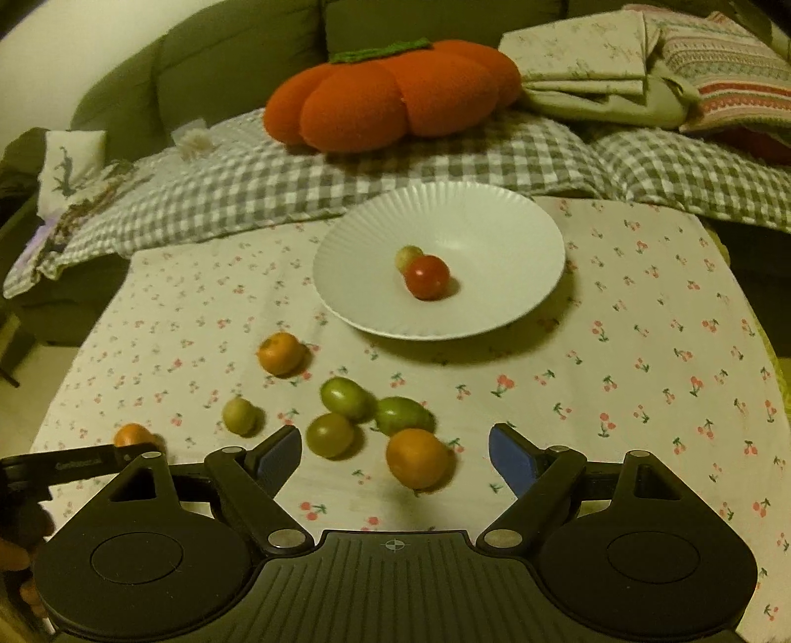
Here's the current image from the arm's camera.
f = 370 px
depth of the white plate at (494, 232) 329mm
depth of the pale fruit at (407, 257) 315mm
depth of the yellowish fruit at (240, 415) 249mm
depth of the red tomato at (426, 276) 289mm
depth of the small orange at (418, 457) 198mm
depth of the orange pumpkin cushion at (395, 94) 342mm
